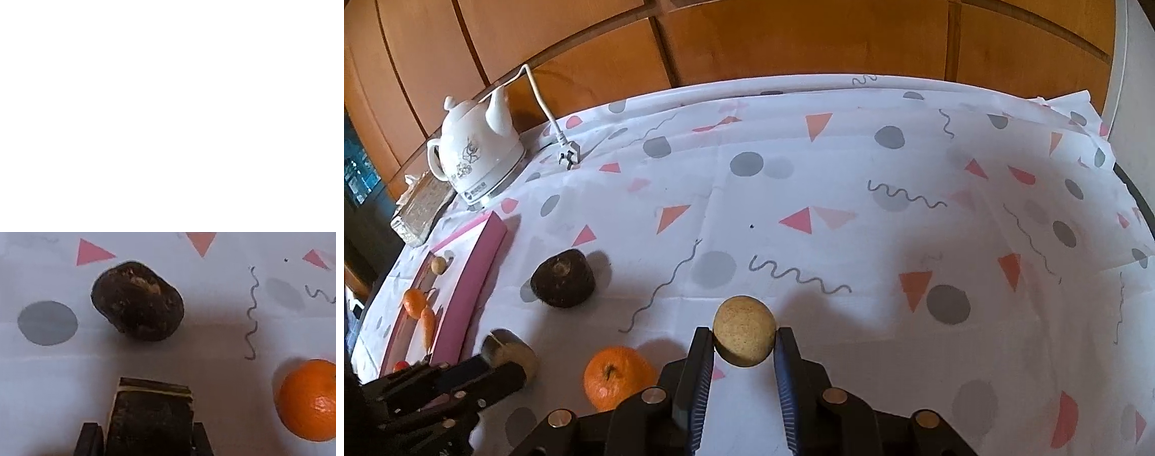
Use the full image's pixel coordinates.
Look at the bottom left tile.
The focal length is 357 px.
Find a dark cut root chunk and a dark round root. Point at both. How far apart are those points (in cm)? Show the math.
Dark cut root chunk: at (148, 435), depth ≈ 10.5 cm
Dark round root: at (139, 299), depth ≈ 16.4 cm
Gap in the image plane ≈ 4.7 cm
Depth gap = 16.4 − 10.5 = 5.9 cm
Straight-line distance = √(gap in the image plane² + depth gap²) = √(4.7² + 5.9²) = 7.5 cm
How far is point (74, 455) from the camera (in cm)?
9.7
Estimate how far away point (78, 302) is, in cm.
18.8
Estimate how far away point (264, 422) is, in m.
0.160
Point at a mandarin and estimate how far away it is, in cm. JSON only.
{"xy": [318, 399], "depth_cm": 14.1}
